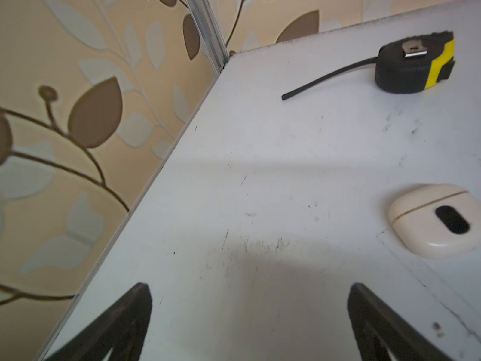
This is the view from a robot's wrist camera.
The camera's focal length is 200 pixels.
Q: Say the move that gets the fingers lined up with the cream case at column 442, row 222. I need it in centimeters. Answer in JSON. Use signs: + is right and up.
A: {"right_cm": 13.1, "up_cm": 0.2}
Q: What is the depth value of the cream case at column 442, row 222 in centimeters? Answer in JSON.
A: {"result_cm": 13.7}
